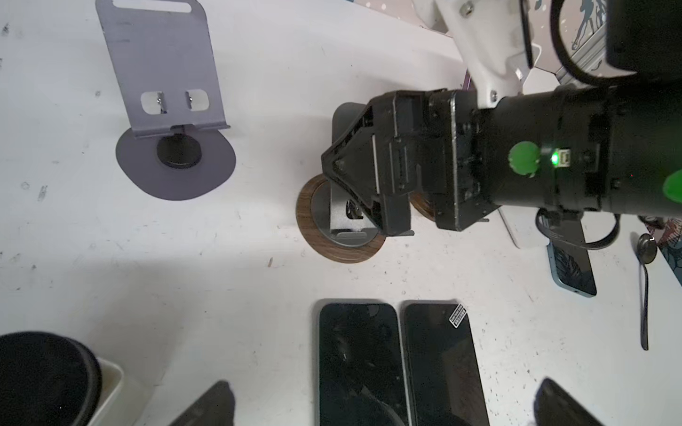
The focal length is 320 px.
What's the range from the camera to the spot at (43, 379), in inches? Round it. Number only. 5
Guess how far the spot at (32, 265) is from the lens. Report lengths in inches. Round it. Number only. 9
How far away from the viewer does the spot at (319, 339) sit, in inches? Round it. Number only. 10
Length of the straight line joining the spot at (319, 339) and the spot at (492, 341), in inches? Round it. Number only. 7
